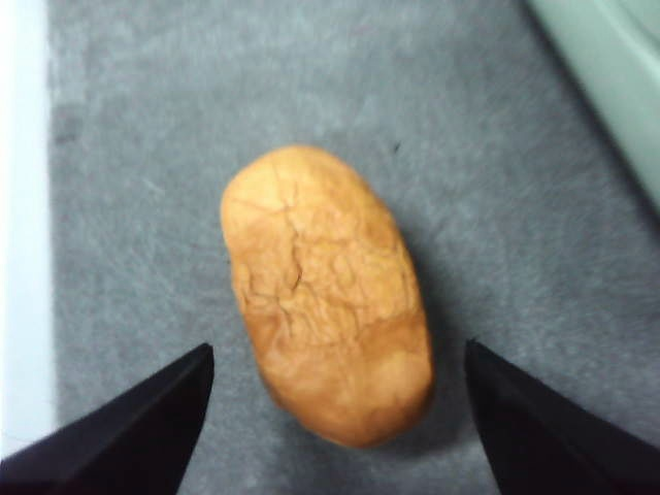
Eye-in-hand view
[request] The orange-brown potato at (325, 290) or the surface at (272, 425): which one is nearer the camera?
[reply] the orange-brown potato at (325, 290)
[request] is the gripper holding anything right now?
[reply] No, the dark fingers are open with nothing gripped between them.
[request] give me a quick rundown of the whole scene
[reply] An oblong orange-brown item with a cracked, wrinkled surface, like a potato, lies on a grey surface. Two dark gripper fingers come in from the bottom corners. There's a pale strip along the left edge and part of a pale green object at the top right.
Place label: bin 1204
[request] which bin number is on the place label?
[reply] bin 1204
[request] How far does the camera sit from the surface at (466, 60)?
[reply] 20.4 cm
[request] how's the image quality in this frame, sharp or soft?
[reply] It's a bit soft and grainy, but the wrinkled surface detail in the middle is still readable.
